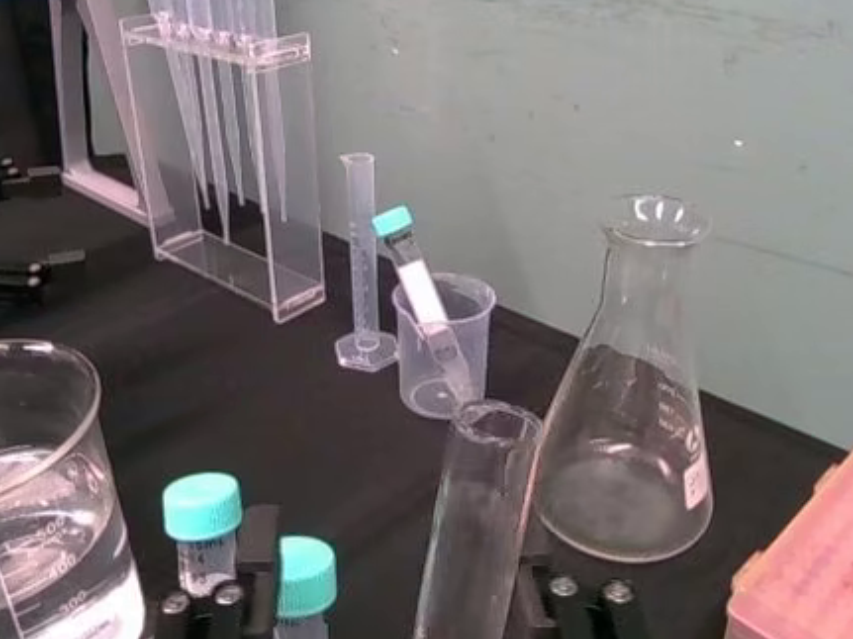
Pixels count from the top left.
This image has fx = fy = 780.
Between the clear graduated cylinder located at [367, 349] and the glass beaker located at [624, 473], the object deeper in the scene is the clear graduated cylinder.
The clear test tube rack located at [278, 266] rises 17.7 cm from the table.
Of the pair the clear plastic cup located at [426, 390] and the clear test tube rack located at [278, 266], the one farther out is the clear test tube rack.
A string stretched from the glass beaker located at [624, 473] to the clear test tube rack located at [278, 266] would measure 26.2 cm.
